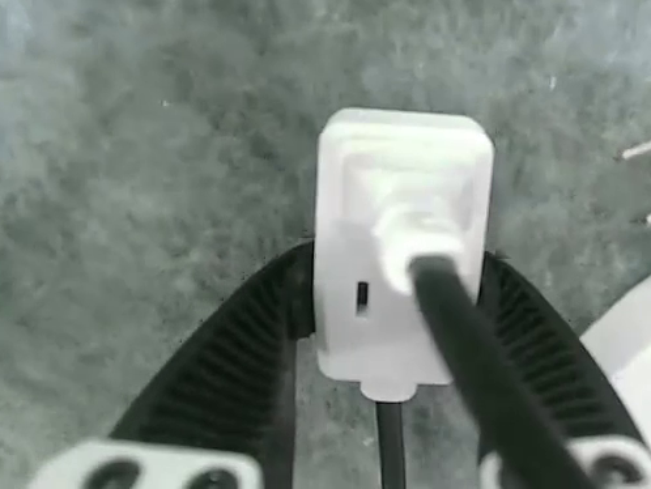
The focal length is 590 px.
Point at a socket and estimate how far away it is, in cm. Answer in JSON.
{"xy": [401, 187], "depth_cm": 10.4}
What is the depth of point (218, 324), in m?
0.10
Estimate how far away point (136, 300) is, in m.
0.15
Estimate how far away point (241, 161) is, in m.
0.14
